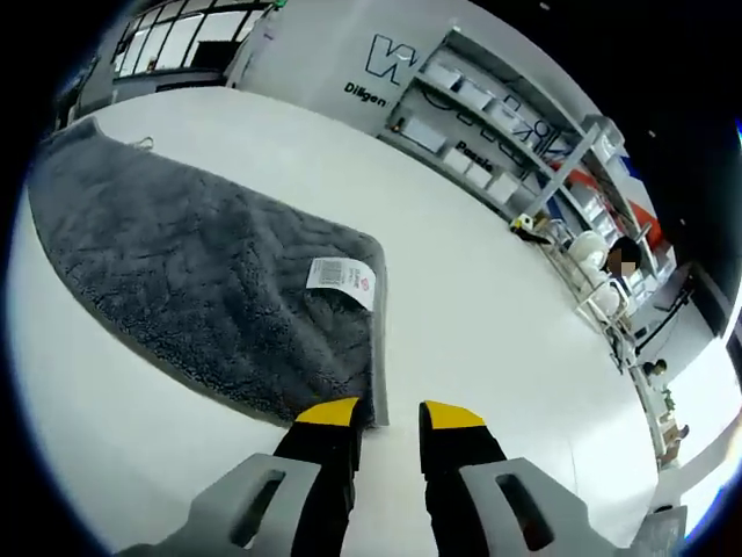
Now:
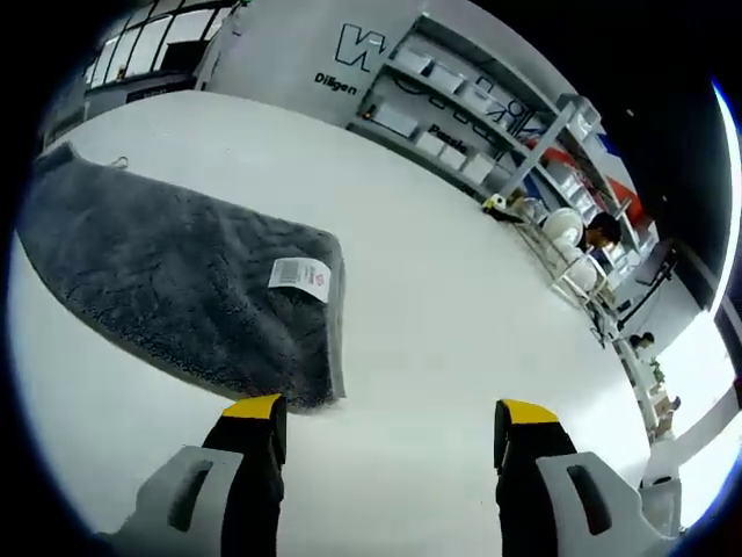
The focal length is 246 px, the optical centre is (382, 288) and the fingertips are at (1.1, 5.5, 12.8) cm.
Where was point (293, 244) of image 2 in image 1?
[332, 244]
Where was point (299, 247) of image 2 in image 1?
[339, 248]
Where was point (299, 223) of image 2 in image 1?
[338, 223]
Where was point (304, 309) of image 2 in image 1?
[346, 317]
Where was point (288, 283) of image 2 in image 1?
[330, 285]
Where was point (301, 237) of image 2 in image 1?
[341, 238]
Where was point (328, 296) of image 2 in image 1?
[373, 304]
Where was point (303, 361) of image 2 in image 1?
[344, 381]
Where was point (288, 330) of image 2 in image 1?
[327, 340]
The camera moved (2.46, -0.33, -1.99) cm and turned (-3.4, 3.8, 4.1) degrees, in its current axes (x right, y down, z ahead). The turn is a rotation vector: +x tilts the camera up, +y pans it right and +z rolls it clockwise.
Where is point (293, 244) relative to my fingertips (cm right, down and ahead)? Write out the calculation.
In image 1: (332, 244)
Lens distortion: too large to triangulate
Depth by eye ≈ 20.1 cm
Right of the camera ≈ -7.7 cm
Down from the camera ≈ -3.8 cm
Offset = (right, down, depth) - fingertips = (-7.7, -3.8, 20.1) - (1.1, 5.5, 12.8) = (-8.8, -9.3, 7.3) cm
Between the fingers? no
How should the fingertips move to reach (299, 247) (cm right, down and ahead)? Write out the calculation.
In image 1: (339, 248)
Lens distortion: too large to triangulate
Depth by eye ≈ 20.1 cm
Right of the camera ≈ -7.1 cm
Down from the camera ≈ -3.5 cm
Offset = (right, down, depth) - fingertips = (-7.1, -3.5, 20.1) - (1.1, 5.5, 12.8) = (-8.2, -9.0, 7.3) cm
Between the fingers? no
